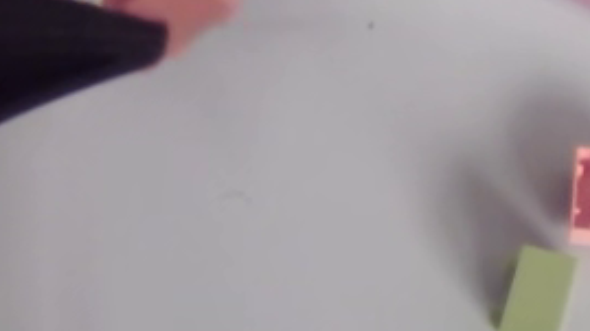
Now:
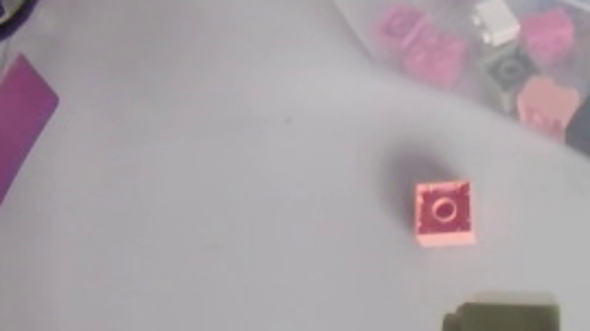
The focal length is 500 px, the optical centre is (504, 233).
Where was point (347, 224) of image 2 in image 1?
[450, 192]
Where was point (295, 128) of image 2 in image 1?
[379, 40]
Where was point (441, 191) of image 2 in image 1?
out of view
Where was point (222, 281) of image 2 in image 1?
[248, 251]
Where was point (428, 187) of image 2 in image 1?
out of view
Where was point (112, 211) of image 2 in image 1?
[114, 131]
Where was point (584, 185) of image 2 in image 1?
out of view
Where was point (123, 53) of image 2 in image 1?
out of view
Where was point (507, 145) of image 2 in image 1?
out of view
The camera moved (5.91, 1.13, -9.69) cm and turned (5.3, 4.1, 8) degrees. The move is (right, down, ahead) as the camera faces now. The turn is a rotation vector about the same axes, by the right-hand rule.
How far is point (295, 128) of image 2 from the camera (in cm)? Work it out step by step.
Same point in image 1: (379, 40)
Lens distortion: too large to triangulate
Estimated depth ~ 32.2 cm
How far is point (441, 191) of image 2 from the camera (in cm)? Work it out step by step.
Same point in image 1: out of view, so can't triangulate
Estimated depth ~ 27.8 cm
